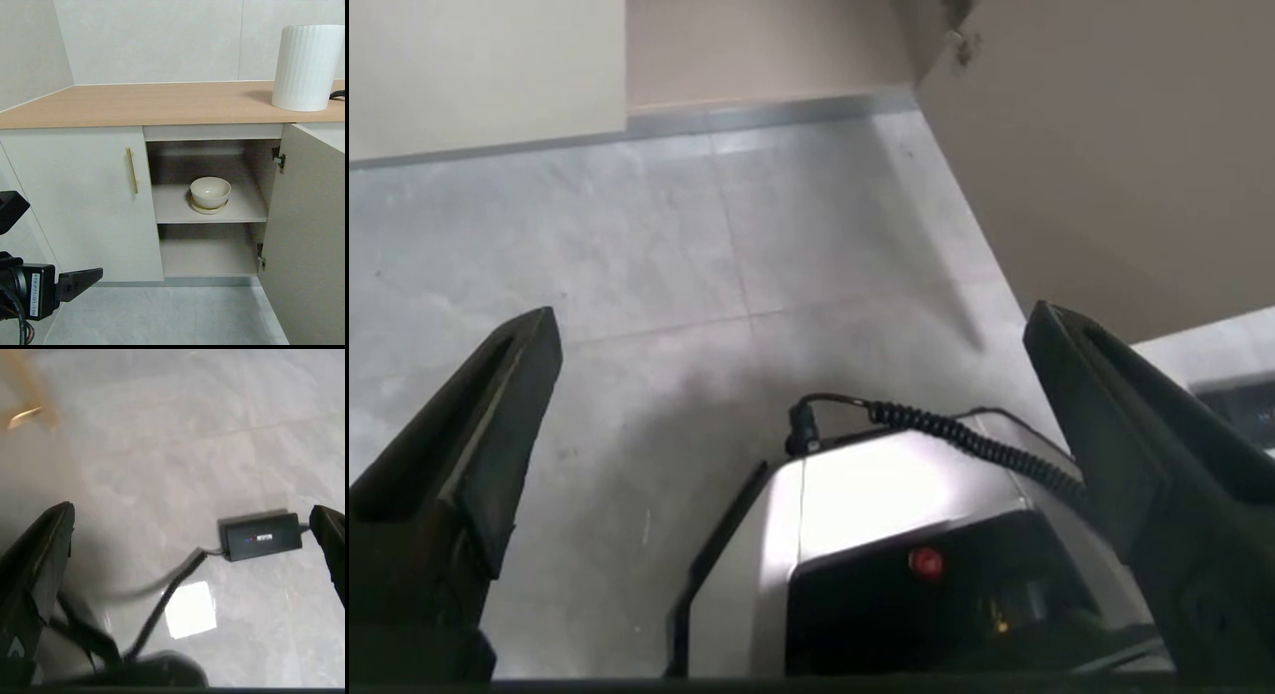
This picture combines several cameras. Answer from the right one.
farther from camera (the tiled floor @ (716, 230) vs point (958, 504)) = tiled floor @ (716, 230)
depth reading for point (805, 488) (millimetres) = 554
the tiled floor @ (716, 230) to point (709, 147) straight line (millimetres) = 121
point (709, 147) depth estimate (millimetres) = 859
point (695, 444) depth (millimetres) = 772
